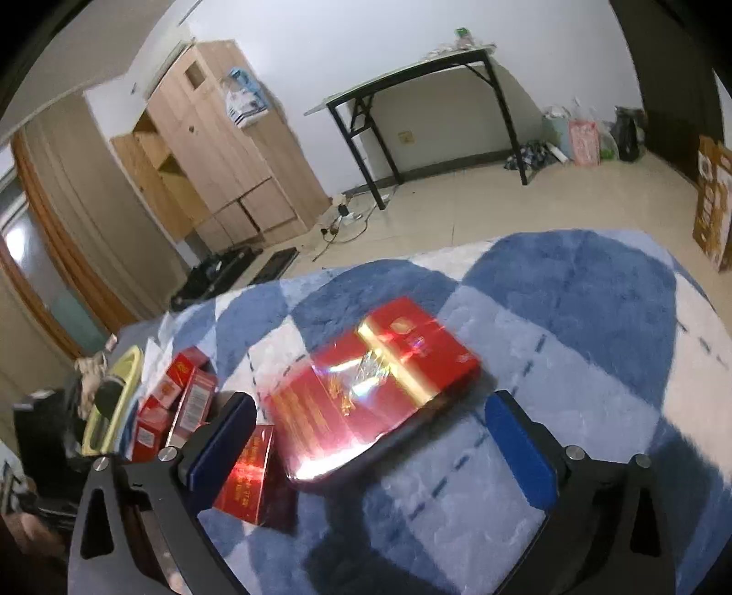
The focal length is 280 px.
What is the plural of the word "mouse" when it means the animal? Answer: The plural is "mice".
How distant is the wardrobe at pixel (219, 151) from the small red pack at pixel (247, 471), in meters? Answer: 2.15
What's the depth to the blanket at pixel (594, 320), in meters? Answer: 0.12
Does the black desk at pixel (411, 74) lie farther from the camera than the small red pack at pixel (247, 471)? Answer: Yes
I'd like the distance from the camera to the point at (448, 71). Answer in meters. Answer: 1.27
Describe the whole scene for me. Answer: A gripper with dark fingers and blue tips reaches over a blue-and-white checked cloth where a shiny red carton and some smaller red packs lie. Behind it is a room with a wooden wardrobe, a table with black legs and curtains on the left. Some bags sit on the pale floor near the far wall.
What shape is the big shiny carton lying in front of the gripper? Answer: It is a rectangular box.
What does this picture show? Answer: It shows a gripper above a checked cloth with a shiny red carton and smaller red packs on it, inside a furnished room.
